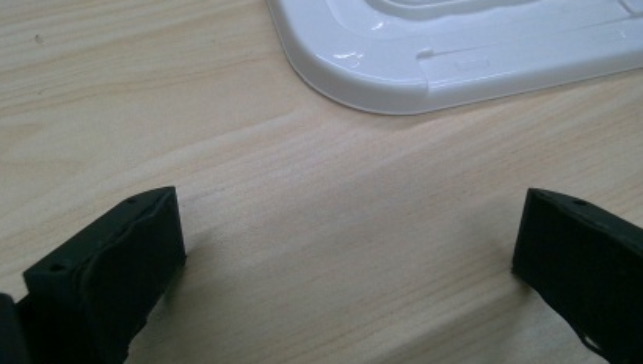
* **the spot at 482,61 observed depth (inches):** 4.7
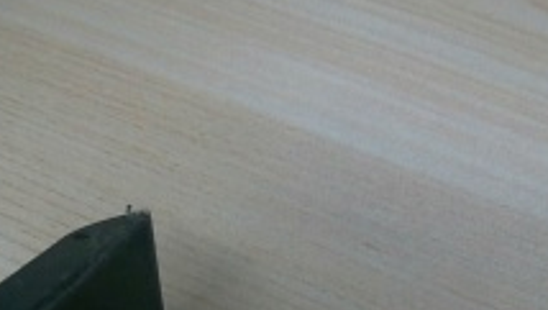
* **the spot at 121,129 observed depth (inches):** 5.0
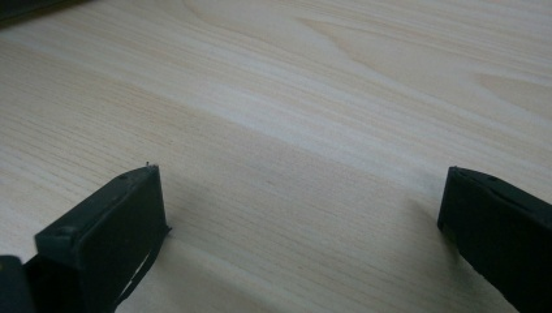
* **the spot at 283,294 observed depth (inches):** 3.5
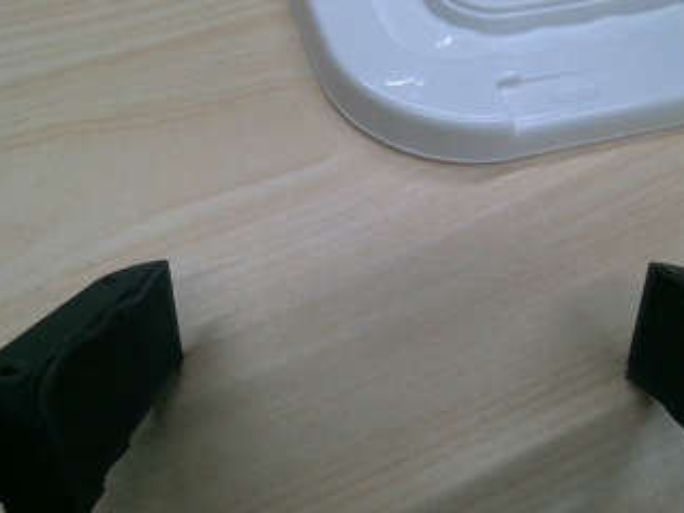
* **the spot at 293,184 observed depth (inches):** 4.7
